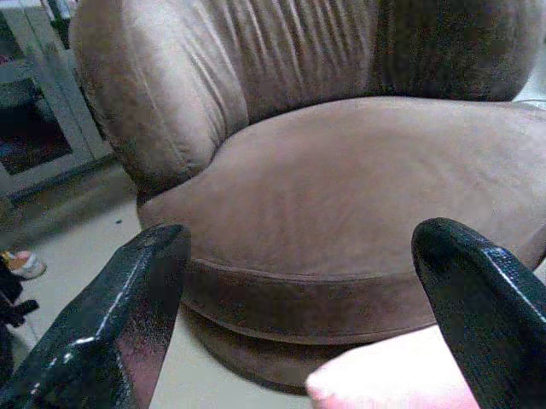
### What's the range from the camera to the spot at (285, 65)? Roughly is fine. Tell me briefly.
About 75 centimetres.

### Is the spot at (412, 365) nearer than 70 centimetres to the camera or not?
yes

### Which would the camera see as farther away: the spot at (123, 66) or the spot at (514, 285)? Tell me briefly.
The spot at (123, 66), I'd say.

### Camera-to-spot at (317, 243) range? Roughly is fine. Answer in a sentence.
That's 41 centimetres.

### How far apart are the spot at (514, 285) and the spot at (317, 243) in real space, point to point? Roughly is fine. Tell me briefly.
Roughly 35 centimetres in a straight line.

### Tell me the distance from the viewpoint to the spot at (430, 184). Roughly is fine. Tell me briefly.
About 45 centimetres from the camera.

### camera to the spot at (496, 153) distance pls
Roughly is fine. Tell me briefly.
Depth: 49 centimetres.

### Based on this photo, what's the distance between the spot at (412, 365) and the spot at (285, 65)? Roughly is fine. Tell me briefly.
Estimated: 61 centimetres.

